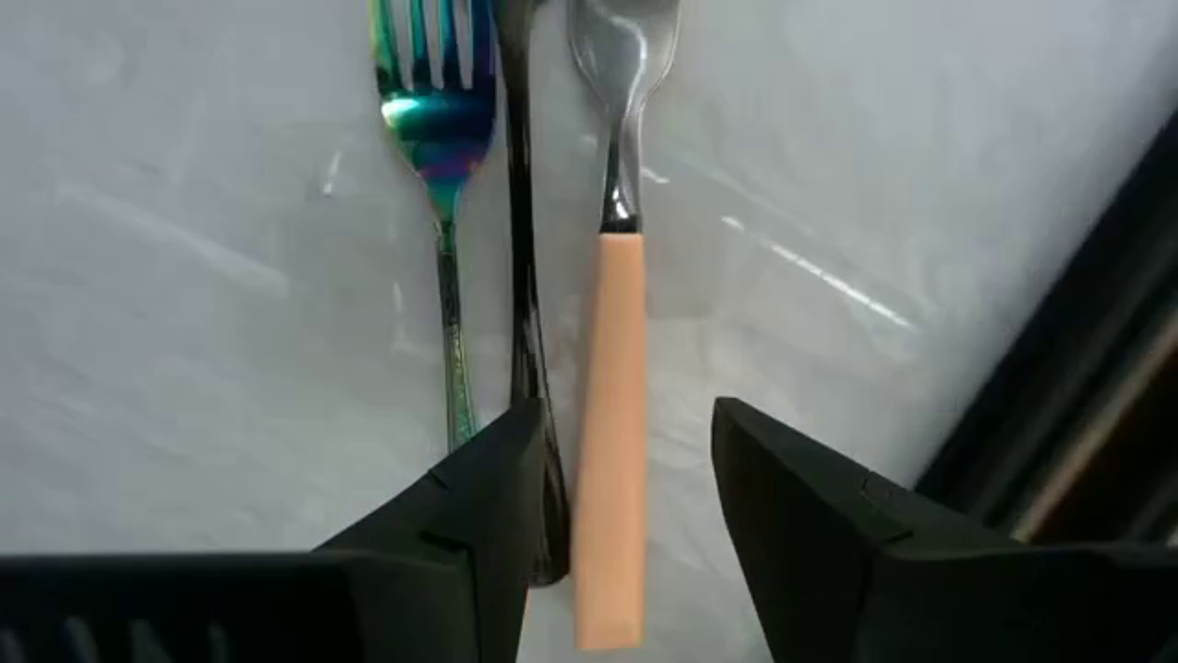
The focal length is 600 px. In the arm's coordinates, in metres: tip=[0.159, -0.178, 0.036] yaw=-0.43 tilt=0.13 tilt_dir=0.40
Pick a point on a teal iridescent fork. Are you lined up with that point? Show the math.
Teal iridescent fork: at (438, 116)
Spot straight below the gripper: (617, 365)
Error right in the image ≈ -0.038 m
Error up in the image ≈ 0.056 m
Image right, in the arm's axes = (cos(yaw), sin(yaw)) = (cos(-0.43), sin(-0.43)) = (0.909, -0.417)
Image up, in the arm's axes = (-sin(yaw), cos(yaw)) = (0.417, 0.909)
Move = error right × image right + error up × image up = -0.038 × (0.909, -0.417) + 0.056 × (0.417, 0.909) = (-0.011, 0.067) m
New position = tip + move = (0.159, -0.178) + (-0.011, 0.067) = (0.148, -0.111) m
Distance to move = √((-0.011)² + 0.067²) = 0.068 m
Lined up (within 0.02 m)? 0.068 ≥ 0.02, so no
